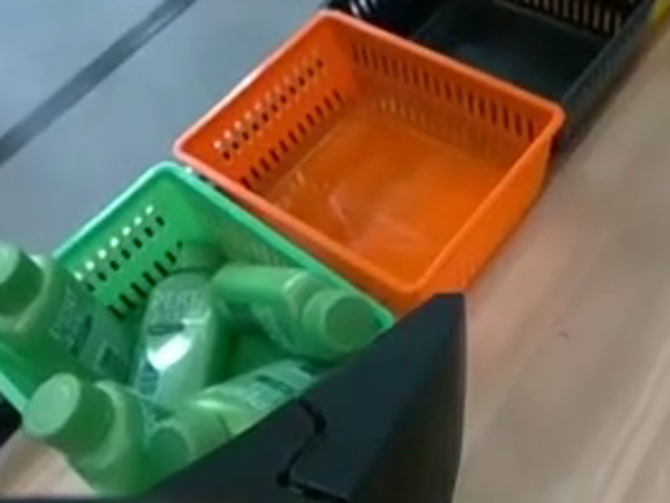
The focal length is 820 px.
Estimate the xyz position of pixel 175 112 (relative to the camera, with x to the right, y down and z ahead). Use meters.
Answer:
(-0.323, -0.296, 1.828)

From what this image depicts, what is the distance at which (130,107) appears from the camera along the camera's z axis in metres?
1.878

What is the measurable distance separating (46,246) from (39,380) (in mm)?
1402

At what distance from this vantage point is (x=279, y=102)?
1.424 ft

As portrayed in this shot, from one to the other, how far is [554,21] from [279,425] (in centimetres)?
43.5

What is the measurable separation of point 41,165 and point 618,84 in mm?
1602

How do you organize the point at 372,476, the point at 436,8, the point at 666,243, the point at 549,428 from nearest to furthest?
1. the point at 372,476
2. the point at 549,428
3. the point at 666,243
4. the point at 436,8

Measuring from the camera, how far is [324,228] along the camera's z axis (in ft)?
1.391

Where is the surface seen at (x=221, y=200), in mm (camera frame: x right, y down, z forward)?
(-47, -22, 374)

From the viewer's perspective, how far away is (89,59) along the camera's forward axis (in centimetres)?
201.2

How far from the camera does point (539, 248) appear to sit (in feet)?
1.259

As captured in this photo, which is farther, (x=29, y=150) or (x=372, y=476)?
(x=29, y=150)

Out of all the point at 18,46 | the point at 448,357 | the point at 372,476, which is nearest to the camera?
the point at 372,476

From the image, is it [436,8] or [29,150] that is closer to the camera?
[436,8]

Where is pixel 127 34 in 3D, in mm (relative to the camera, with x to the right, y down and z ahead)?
(-469, -511, 2035)

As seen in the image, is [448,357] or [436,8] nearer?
[448,357]

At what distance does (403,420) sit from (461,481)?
0.909ft

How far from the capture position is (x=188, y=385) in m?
0.369

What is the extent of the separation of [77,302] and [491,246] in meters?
0.176

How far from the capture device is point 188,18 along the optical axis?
200.9 centimetres

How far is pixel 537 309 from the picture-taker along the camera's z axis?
0.366m

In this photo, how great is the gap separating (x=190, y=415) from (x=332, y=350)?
0.174 feet

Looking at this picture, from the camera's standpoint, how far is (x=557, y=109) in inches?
13.90
